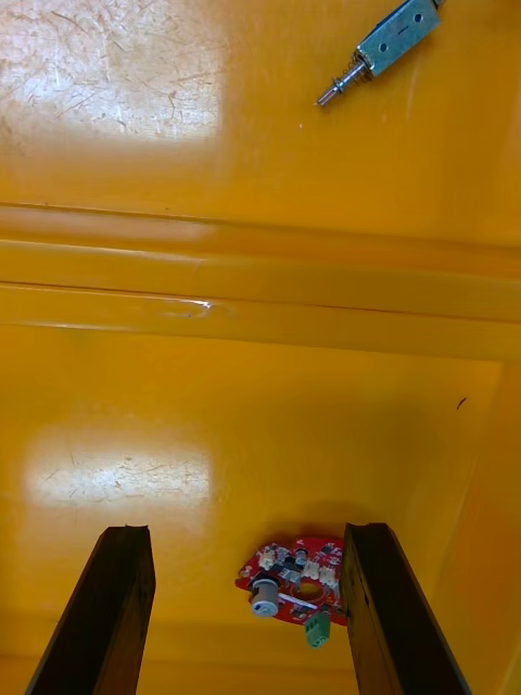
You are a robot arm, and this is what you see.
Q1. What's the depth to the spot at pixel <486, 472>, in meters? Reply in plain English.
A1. From the viewpoint of this photo, the spot at pixel <486, 472> is 0.237 meters away.

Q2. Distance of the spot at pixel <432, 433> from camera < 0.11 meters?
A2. No

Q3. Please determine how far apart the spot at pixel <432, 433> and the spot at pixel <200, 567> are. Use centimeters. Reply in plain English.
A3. The segment joining the spot at pixel <432, 433> and the spot at pixel <200, 567> has a length of 16.6 centimeters.

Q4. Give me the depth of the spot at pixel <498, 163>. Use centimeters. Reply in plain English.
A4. In camera coordinates, the spot at pixel <498, 163> has a depth of 18.9 centimeters.

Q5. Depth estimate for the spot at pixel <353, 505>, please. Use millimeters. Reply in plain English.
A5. The depth of the spot at pixel <353, 505> is 254 millimeters.

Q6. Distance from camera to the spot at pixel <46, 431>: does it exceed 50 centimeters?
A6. No

